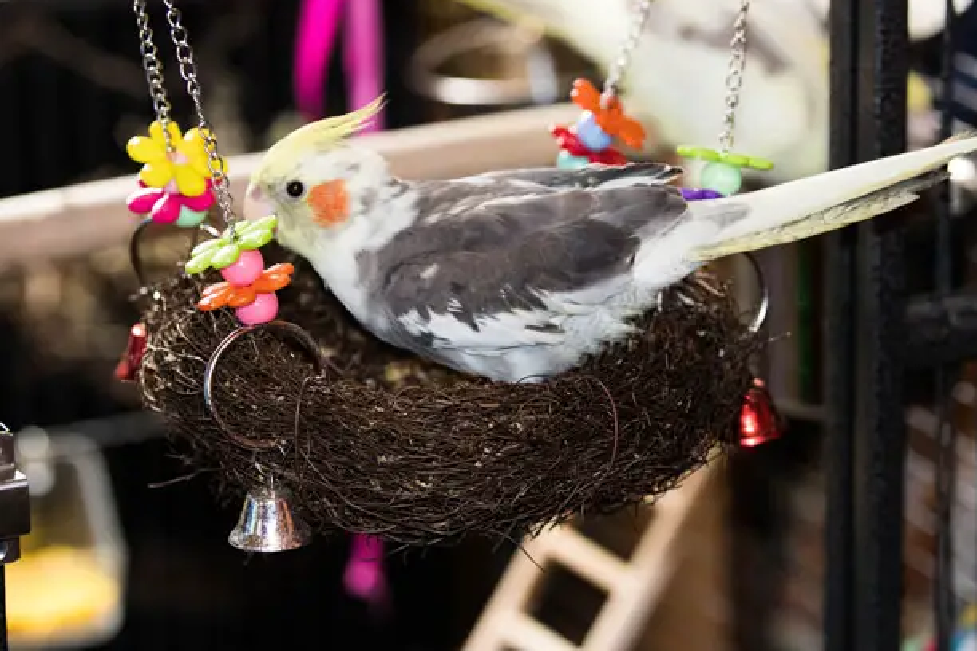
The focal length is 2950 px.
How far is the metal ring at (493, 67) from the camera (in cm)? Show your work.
Endpoints: (408, 66), (554, 59)
Physical size: about 8.9 cm
Size in the image = sqrt((554 - 408)^2 + (66 - 59)^2) = 146 px
Distance = focal length * physical size / size in the image = 2950 * 8.9 / 146 = 179.8 cm
